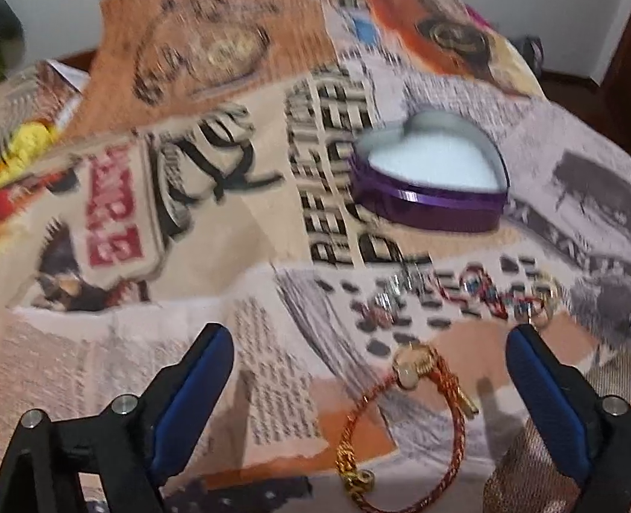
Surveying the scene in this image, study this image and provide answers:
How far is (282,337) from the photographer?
161 mm

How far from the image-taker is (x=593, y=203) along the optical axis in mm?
224

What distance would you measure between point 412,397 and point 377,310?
0.159ft

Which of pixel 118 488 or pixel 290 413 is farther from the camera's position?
pixel 290 413

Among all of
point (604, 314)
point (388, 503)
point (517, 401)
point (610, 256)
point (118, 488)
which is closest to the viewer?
point (118, 488)

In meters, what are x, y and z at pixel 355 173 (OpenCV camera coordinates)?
(0.024, -0.050, 0.221)

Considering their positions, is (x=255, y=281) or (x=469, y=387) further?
(x=255, y=281)

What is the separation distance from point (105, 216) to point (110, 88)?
0.370m

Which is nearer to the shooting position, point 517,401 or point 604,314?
point 517,401

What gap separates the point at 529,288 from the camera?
0.184 meters

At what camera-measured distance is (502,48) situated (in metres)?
0.571

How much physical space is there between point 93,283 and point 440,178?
0.221m

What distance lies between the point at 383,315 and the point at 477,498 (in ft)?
0.315

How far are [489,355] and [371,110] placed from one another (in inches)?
8.70

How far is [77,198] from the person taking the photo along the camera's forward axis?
0.232 meters

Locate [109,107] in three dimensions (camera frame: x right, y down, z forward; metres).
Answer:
(-0.307, -0.204, 0.446)

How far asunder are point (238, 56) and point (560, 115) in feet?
1.436

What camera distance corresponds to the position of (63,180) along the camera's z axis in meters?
0.245

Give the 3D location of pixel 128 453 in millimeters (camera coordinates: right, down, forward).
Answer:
(-39, 40, 60)

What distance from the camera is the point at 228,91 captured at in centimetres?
45.1

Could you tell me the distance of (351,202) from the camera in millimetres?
233

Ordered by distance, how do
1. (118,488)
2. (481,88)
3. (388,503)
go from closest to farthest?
(118,488)
(388,503)
(481,88)

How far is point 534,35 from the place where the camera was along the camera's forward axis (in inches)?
54.16
